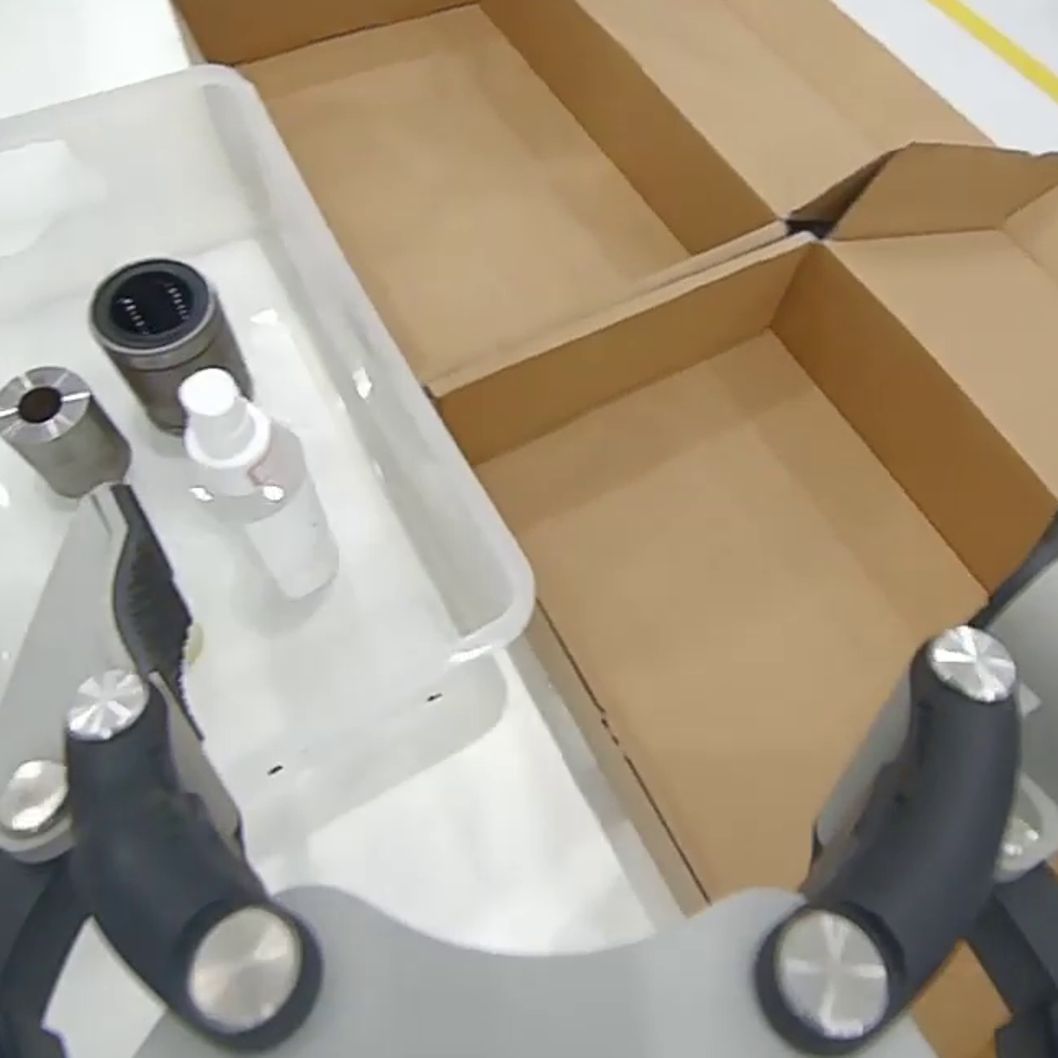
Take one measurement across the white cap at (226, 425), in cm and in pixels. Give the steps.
True size ≈ 3.1 cm
Opposite edges: (218, 368), (233, 467)
Apparent size = √((233 − 218)² + (467 − 368)²) = 100 px
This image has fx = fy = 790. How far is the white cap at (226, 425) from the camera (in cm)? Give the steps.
Distance = focal length × true size / apparent size = 790 × 3.1 / 100 = 24.5 cm
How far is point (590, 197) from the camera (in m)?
0.477
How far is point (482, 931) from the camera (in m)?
0.290
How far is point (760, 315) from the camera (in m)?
0.421
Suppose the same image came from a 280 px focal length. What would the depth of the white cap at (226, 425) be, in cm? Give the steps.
Distance = focal length × true size / apparent size = 280 × 3.1 / 100 = 8.7 cm
